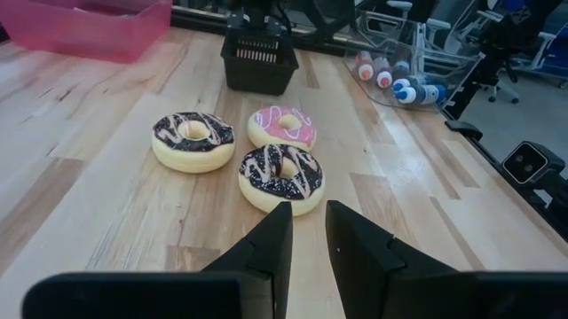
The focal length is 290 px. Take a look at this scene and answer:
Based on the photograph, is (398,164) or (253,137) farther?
(398,164)

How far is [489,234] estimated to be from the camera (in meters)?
0.30

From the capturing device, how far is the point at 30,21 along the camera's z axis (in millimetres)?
397

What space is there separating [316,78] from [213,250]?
41.9cm

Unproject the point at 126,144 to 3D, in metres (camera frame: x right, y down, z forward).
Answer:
(-0.166, -0.018, 0.298)

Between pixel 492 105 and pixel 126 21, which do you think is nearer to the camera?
pixel 126 21

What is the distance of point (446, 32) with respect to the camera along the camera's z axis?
2061mm

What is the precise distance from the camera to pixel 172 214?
0.789ft

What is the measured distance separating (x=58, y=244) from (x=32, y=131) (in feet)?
0.51

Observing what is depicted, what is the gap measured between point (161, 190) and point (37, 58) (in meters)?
0.33

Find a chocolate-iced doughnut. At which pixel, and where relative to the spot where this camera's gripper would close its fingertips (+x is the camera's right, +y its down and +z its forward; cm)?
[281,175], offset (-1.4, -0.6, 16.9)

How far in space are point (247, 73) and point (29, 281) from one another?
1.087ft

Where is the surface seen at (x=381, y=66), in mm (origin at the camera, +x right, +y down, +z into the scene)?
(180, -181, 542)

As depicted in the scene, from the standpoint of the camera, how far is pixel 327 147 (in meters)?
0.37

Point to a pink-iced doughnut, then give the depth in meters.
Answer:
(281, 128), 0.329 meters

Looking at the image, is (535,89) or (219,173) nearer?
(219,173)

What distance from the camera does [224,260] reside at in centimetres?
6.2

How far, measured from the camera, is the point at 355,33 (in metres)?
0.64

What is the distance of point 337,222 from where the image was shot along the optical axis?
88mm
